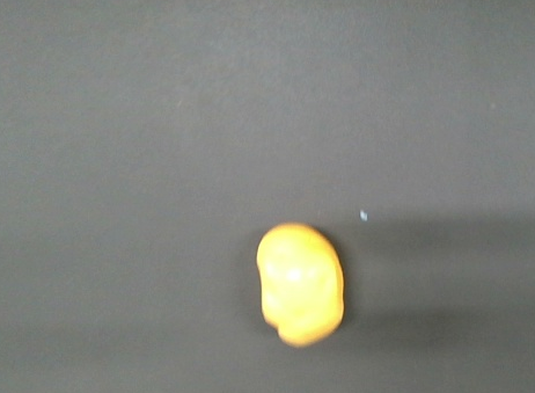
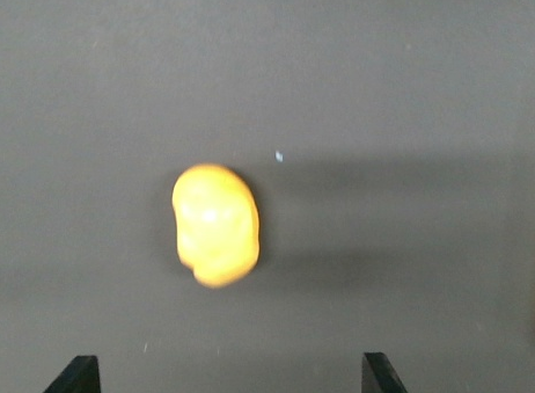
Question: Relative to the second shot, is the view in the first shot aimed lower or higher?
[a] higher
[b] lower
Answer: a

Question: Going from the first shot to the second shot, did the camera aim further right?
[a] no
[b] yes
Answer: b

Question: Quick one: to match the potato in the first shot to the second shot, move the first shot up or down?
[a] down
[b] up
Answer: b

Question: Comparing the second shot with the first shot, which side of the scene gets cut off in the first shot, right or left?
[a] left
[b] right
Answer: b

